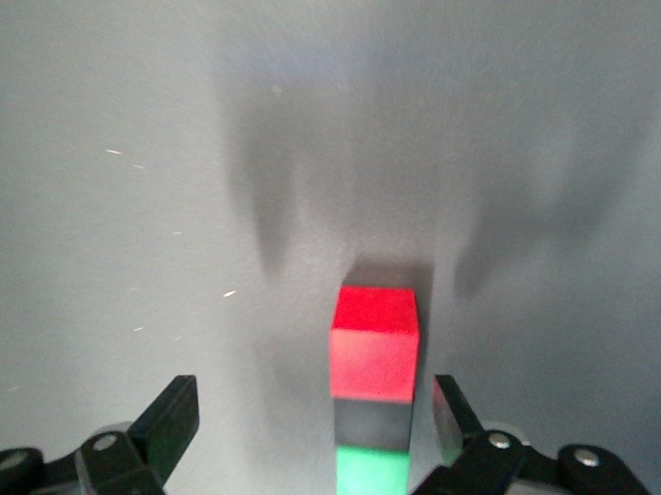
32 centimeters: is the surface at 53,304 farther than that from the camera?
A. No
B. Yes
A
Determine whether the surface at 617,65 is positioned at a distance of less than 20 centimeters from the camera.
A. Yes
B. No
A
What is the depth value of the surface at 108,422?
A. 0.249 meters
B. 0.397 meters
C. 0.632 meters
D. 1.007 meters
A
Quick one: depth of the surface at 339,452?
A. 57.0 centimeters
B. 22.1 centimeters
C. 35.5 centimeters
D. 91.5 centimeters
B
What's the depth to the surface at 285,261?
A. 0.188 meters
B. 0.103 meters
A
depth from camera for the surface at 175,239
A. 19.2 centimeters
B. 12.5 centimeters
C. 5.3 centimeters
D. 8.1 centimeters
A
